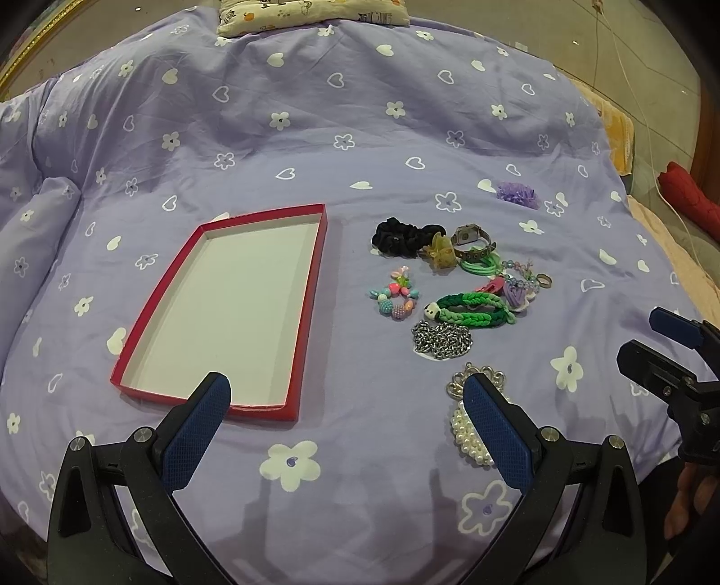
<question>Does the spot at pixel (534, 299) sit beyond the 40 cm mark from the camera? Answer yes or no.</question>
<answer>No.</answer>
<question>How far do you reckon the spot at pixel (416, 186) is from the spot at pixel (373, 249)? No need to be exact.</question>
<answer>18 cm.</answer>
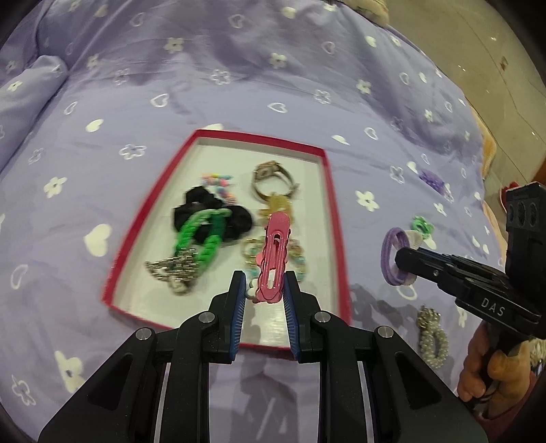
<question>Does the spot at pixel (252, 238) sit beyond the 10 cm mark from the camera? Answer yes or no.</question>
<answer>Yes.</answer>
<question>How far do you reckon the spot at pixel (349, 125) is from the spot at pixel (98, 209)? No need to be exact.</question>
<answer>51 cm.</answer>
